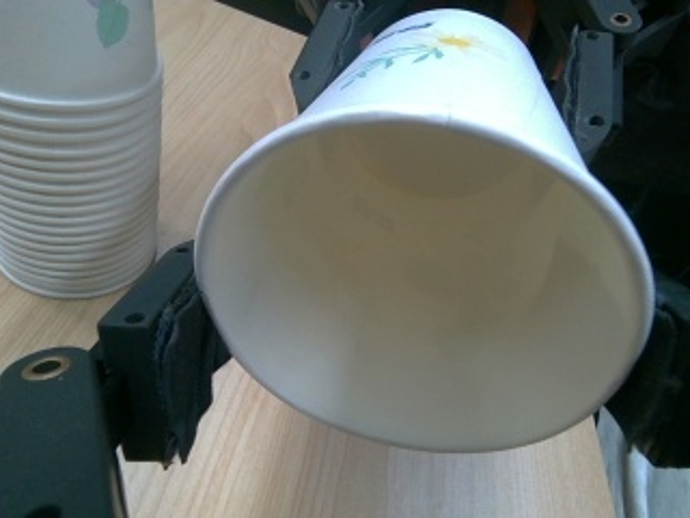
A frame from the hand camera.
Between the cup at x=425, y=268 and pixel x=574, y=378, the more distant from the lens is the cup at x=425, y=268.
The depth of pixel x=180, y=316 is 2.9 inches.
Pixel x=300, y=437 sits 7.9 inches from the camera.
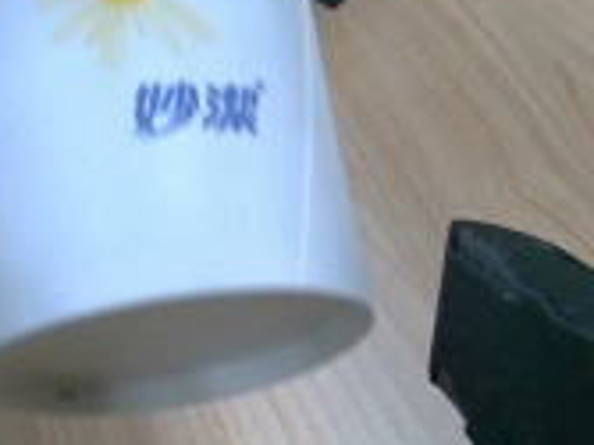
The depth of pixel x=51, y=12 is 3.5 inches.
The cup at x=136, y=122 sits 3.4 inches from the camera.
